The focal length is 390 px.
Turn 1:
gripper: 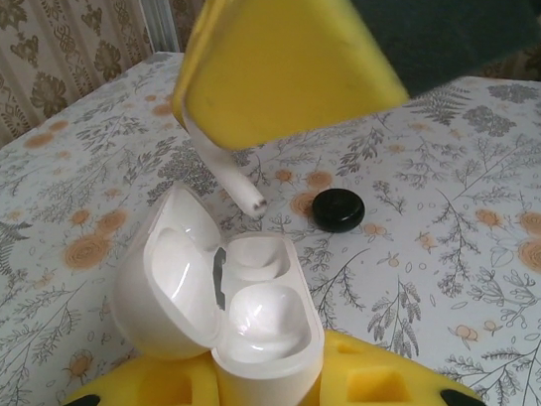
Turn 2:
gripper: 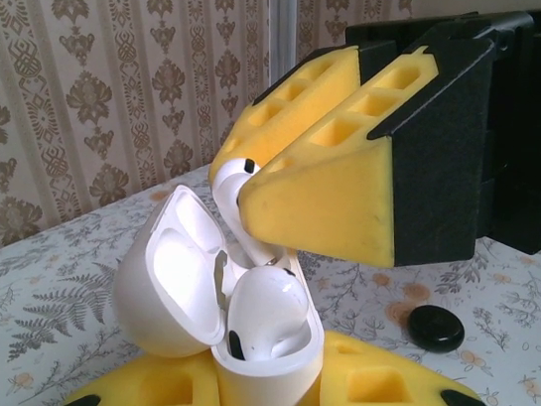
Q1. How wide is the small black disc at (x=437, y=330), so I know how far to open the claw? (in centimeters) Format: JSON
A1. {"estimate_cm": 4.9}

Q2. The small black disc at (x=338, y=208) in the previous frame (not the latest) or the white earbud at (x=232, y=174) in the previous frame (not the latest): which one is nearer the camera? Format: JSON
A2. {"estimate": "white earbud"}

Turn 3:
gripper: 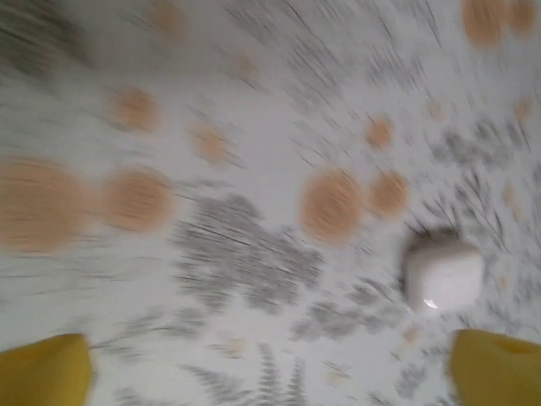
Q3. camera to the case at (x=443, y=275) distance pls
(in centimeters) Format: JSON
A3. {"estimate_cm": 23.6}

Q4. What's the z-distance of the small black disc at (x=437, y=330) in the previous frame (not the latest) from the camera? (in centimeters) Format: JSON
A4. {"estimate_cm": 34.3}

